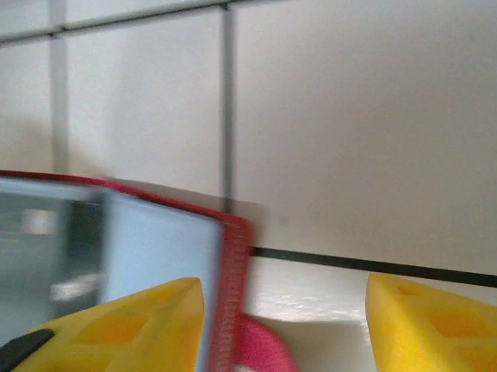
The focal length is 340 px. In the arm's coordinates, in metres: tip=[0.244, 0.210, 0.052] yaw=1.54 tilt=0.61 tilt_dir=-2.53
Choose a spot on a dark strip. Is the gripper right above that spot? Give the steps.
Dark strip: pixel (454, 276)
Going straight down, the gripper lands at: (320, 262)
Error right in the picture ≈ 0.045 m
Error up in the picture ≈ -0.003 m
Picture right, in the arm's axes = (cos(yaw), sin(yaw)) = (cos(1.54), sin(1.54)) = (0.031, 1.000)
Picture up, in the arm's axes = (-sin(yaw), cos(yaw)) = (-1.000, 0.031)
Move = error right · picture right + error up · picture up = 0.045 · (0.031, 1.000) + (-0.003) · (-1.000, 0.031) = (0.004, 0.045) m
Target = tip + move = (0.244, 0.210) + (0.004, 0.045) = (0.248, 0.255) m
Length of the move = √(0.004² + 0.045²) = 0.045 m
Lined up (within 0.02 m)? 0.045 ≥ 0.02, so no
